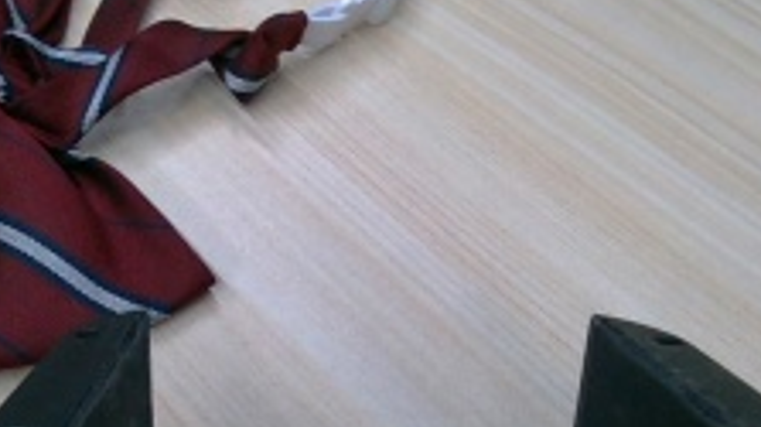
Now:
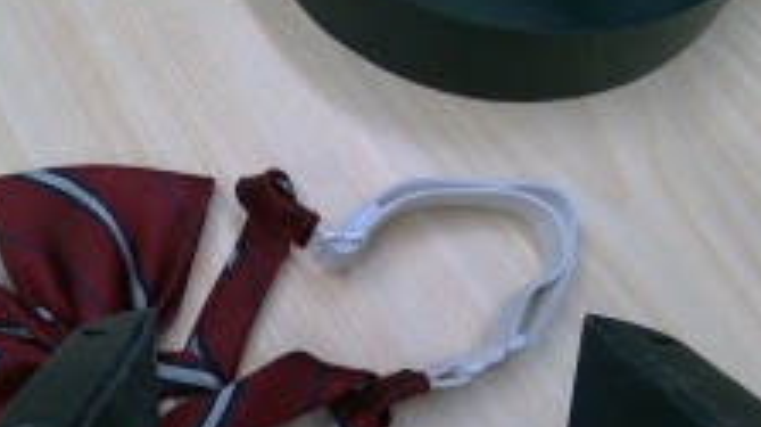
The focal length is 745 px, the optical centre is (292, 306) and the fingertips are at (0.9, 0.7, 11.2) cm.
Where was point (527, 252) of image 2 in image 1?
out of view
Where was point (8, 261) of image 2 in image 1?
out of view
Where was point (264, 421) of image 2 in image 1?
[153, 75]
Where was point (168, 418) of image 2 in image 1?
[60, 86]
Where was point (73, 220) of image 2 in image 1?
out of view
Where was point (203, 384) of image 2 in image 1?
[92, 63]
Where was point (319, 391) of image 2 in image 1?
[198, 50]
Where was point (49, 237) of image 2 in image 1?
out of view
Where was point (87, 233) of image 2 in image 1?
out of view
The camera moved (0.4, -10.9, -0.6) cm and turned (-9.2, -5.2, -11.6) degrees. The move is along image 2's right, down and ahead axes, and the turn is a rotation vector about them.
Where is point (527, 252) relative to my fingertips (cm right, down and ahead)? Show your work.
Match in image 1: out of view, so can't triangulate
Depth ≈ 19.5 cm
Right of the camera = (x - centre x) × depth / focal length = (527 - 292) × 19.5 / 745 = 6.2 cm
Down from the camera = (y - centre y) × depth / focal length = (252 - 306) × 19.5 / 745 = -1.4 cm
From the fingertips = (right, down, depth) - fingertips = (6.2, -1.4, 19.5) - (0.9, 0.7, 11.2) = (5.3, -2.1, 8.3) cm
Is that point where the fingertips would close? no
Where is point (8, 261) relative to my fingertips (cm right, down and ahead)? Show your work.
Match in image 1: out of view, so can't triangulate
Depth ≈ 18.1 cm
Right of the camera = (x - centre x) × depth / focal length = (8 - 292) × 18.1 / 745 = -6.9 cm
Down from the camera = (y - centre y) × depth / focal length = (261 - 306) × 18.1 / 745 = -1.1 cm
From the fingertips = (right, down, depth) - fingertips = (-6.9, -1.1, 18.1) - (0.9, 0.7, 11.2) = (-7.8, -1.8, 6.9) cm
Is that point where the fingertips would close? no
